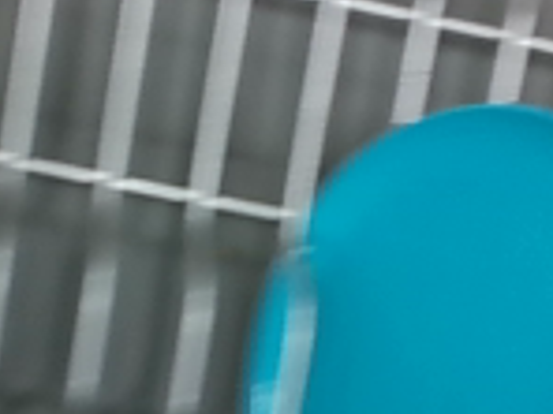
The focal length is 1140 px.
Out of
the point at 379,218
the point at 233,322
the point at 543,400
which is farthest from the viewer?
the point at 233,322

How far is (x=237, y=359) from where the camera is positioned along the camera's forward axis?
39.1 cm

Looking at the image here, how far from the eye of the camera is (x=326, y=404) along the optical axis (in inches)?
14.48

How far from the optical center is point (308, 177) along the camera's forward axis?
1.288 ft

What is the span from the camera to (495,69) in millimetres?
403

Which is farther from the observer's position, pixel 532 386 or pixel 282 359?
pixel 282 359

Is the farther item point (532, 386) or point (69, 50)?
point (69, 50)

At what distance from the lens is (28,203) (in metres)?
0.373

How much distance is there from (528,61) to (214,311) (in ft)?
0.453

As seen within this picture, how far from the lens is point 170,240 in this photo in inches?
15.14

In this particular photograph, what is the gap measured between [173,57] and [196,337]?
95 millimetres

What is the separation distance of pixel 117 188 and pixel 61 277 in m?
0.036

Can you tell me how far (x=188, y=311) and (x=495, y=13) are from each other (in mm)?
147

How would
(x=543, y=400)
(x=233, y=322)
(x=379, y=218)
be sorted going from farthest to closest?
(x=233, y=322), (x=379, y=218), (x=543, y=400)

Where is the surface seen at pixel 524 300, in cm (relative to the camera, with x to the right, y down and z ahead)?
(6.6, 2.5, 31.5)

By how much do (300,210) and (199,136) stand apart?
0.043 meters

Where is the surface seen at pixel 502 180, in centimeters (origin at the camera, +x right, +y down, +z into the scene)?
(6.1, -0.7, 32.0)

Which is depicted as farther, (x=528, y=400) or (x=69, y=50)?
(x=69, y=50)

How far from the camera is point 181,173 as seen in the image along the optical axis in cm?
38.5

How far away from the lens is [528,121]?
0.308 m

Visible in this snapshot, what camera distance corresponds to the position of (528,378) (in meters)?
0.312

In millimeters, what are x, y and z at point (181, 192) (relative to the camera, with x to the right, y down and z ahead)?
(-32, -5, 380)

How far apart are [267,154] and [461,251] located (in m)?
0.087
